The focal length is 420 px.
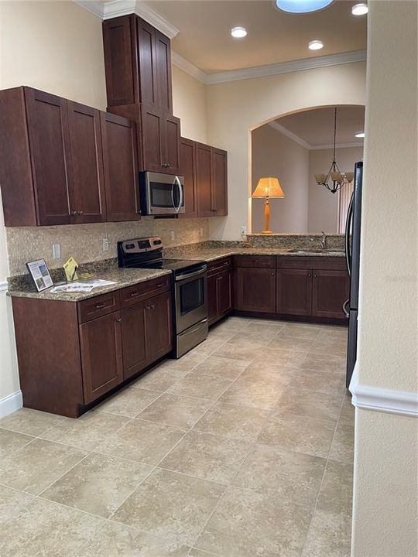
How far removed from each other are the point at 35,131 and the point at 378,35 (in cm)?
231

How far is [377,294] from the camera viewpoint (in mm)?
1246

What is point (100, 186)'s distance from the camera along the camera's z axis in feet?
11.1

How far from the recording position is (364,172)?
1.21 m

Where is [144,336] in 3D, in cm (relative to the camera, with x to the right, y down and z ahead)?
(-55, 50, 353)

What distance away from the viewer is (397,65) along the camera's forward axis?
3.72 feet

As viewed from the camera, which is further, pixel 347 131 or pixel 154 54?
pixel 347 131

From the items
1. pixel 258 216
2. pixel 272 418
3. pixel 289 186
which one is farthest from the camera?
pixel 289 186

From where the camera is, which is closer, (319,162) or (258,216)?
(258,216)

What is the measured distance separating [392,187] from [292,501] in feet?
5.32

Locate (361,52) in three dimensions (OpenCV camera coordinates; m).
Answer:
(1.77, -2.62, 4.83)

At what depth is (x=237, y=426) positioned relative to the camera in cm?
277

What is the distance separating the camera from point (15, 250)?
298cm

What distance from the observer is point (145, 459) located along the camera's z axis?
95.7 inches

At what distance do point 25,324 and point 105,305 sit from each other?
1.91 feet

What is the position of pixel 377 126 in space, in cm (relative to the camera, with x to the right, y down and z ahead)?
(48, -43, 117)

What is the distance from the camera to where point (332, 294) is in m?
4.98

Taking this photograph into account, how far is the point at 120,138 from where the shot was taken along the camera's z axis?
3.62 m

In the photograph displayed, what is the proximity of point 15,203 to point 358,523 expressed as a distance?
267 centimetres

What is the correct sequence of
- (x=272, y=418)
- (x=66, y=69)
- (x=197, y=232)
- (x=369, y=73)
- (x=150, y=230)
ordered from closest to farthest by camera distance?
(x=369, y=73) → (x=272, y=418) → (x=66, y=69) → (x=150, y=230) → (x=197, y=232)

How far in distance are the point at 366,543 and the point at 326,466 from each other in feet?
3.33

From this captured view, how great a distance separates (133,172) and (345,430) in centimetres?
274

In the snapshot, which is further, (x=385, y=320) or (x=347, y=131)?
(x=347, y=131)
